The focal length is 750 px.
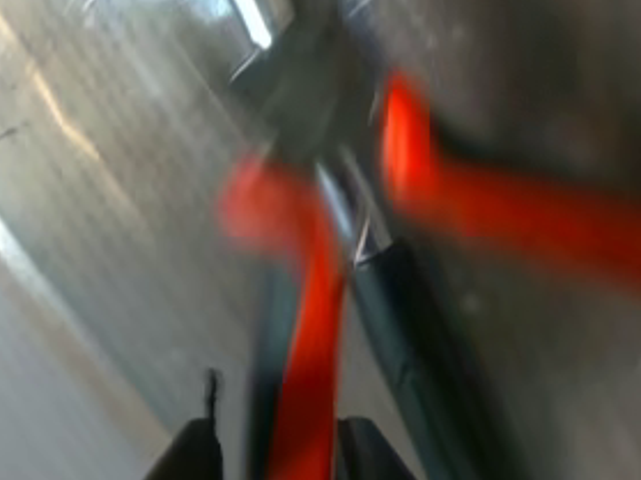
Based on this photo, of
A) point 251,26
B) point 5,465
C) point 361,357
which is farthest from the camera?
point 5,465

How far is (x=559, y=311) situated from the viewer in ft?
0.462

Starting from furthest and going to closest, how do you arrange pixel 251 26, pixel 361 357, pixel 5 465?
pixel 5 465, pixel 361 357, pixel 251 26

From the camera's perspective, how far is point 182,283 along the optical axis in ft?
0.497

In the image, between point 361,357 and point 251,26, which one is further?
point 361,357

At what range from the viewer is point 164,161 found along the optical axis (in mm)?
140

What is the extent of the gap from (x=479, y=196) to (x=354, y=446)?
0.195 ft

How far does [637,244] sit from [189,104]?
82mm

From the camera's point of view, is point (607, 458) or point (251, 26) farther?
point (607, 458)

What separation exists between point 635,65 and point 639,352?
0.178 ft

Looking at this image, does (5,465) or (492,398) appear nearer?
(492,398)

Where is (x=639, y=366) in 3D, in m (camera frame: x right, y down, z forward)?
(0.059, 0.023, 0.143)

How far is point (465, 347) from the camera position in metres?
0.147

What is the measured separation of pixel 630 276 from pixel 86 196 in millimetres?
103

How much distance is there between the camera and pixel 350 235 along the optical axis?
0.140 m

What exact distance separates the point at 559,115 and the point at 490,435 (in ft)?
0.216

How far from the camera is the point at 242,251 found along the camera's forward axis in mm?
146

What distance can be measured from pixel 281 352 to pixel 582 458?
0.210 feet

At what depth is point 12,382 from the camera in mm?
172

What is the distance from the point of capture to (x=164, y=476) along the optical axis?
3.06 inches

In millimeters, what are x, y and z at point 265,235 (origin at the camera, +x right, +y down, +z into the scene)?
(-11, -1, 143)

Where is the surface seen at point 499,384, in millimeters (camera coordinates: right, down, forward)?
(35, 28, 150)

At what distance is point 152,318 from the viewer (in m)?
0.157
